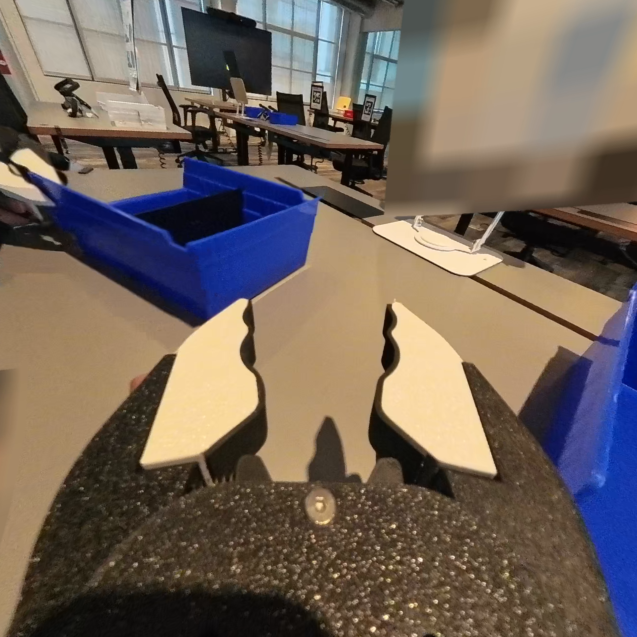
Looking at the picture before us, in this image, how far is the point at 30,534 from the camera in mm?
150

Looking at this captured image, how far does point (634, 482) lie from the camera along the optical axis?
0.679ft

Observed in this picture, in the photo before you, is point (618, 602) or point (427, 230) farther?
point (427, 230)

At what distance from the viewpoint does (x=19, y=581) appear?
0.447ft

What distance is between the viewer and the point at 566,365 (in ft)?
1.003

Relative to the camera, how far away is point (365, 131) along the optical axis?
4318mm

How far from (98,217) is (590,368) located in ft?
1.613

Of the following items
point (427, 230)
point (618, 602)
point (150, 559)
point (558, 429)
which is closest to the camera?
point (150, 559)

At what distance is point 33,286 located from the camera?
31.1 centimetres

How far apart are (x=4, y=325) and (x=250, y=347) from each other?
32.4 centimetres

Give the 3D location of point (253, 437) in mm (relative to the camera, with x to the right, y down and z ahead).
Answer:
(-18, 33, 73)

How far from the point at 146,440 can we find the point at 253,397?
0.026 metres

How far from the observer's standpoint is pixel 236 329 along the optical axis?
3.92 inches

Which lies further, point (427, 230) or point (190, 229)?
point (427, 230)

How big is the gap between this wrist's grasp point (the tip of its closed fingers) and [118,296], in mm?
291

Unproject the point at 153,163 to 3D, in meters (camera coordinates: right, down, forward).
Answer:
(-2.186, -2.058, 3.546)

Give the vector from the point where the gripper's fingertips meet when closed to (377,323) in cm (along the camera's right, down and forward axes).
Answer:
(7.3, 1.7, 18.5)

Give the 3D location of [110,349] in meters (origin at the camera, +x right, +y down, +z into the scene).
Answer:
(-0.198, 0.029, 0.255)

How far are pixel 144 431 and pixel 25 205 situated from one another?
0.491m

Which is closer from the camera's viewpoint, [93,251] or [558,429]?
[558,429]

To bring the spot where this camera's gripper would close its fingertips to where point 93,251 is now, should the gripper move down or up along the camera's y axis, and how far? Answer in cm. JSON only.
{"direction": "up", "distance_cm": 7.8}

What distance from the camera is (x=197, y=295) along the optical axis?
0.897 feet

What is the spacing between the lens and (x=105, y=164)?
3.237 metres

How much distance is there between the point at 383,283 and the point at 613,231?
141.6cm

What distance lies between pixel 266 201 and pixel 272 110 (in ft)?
12.725

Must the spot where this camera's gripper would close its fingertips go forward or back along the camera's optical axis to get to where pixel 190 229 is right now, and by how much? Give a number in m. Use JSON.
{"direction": "forward", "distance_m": 0.226}

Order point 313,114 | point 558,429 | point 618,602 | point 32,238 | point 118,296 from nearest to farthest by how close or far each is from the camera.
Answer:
point 618,602, point 558,429, point 118,296, point 32,238, point 313,114
